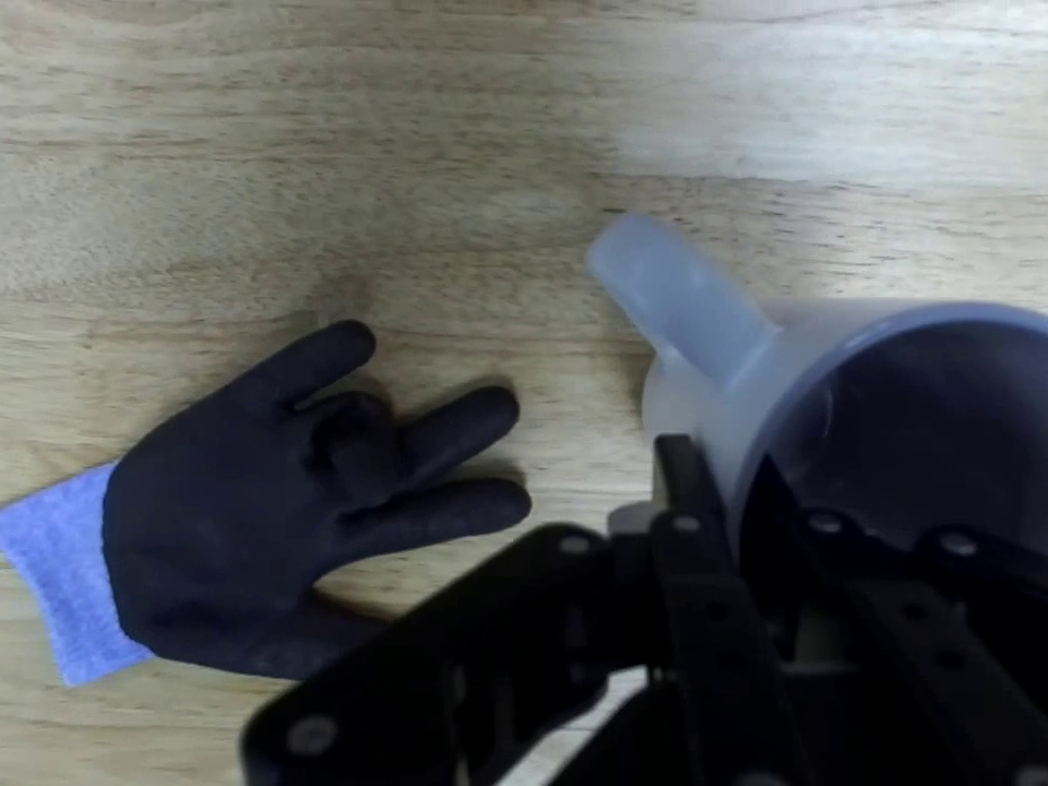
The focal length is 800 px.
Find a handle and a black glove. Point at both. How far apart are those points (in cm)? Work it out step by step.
Handle: pixel (693, 314), depth: about 17.9 cm
Black glove: pixel (266, 489), depth: about 27.3 cm
Offset in the image plane: about 14.0 cm
Depth offset = 27.3 - 17.9 = 9.4 cm
Distance = sqrt(offset in the image plane^2 + depth offset^2) = sqrt(14.0^2 + 9.4^2) = 16.9 cm
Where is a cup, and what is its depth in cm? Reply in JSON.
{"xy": [941, 413], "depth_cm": 20.0}
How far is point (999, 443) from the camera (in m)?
0.179
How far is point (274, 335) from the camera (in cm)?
28.5
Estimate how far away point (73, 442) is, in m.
0.292
